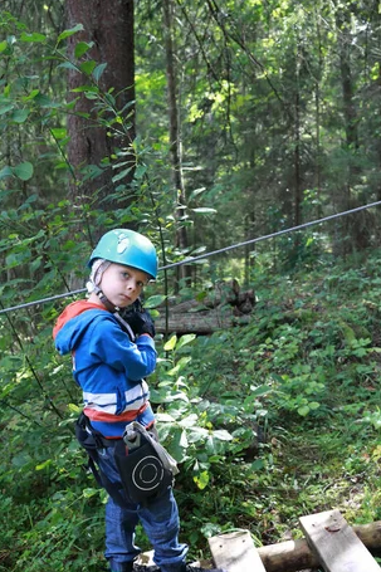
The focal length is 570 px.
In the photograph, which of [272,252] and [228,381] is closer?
[228,381]

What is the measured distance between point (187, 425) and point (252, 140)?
1039 centimetres

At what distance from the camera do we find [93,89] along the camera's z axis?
3.09 metres

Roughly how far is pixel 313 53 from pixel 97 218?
584cm

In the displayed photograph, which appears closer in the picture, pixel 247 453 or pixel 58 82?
pixel 247 453

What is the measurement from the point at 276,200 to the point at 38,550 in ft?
34.1

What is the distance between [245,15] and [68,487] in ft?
27.5

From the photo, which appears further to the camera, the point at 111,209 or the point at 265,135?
the point at 265,135

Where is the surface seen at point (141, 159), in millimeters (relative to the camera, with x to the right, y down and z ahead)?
(-274, -707, 3231)

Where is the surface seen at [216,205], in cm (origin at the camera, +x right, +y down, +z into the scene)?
(60, -182, 1313)

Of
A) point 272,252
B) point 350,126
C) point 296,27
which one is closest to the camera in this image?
point 296,27

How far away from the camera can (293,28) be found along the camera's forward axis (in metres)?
6.22

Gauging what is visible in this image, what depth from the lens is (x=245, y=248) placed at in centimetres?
1611

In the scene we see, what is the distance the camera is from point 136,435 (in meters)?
2.31

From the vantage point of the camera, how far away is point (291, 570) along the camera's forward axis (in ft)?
9.09

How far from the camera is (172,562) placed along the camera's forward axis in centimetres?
256

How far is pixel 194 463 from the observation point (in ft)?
10.9

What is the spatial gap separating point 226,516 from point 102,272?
1.70 m

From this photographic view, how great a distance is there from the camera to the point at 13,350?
3851 millimetres

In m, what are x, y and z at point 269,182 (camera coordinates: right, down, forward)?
(1.71, -2.23, 12.52)

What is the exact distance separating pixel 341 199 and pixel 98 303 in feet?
31.9

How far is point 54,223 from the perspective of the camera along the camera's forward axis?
10.8ft

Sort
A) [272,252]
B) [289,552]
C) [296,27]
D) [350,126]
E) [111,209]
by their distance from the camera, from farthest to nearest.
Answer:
[272,252], [350,126], [296,27], [111,209], [289,552]
